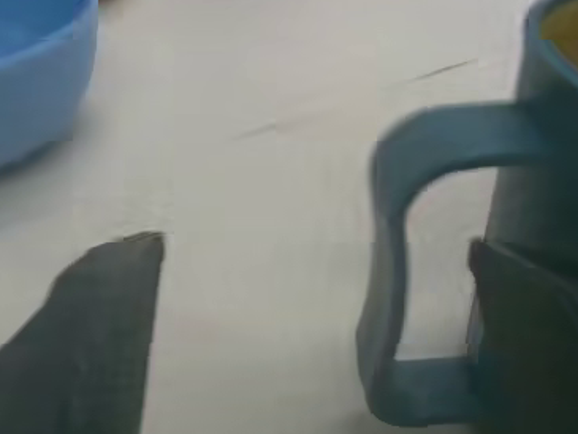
measured depth of the surface at <57, 224>: 22.9cm.
depth of the surface at <206, 170>: 25.4cm.
camera range to the surface at <304, 114>: 28.8cm.
which farther the surface at <108, 342> vs the surface at <306, 357>: The surface at <306, 357>.
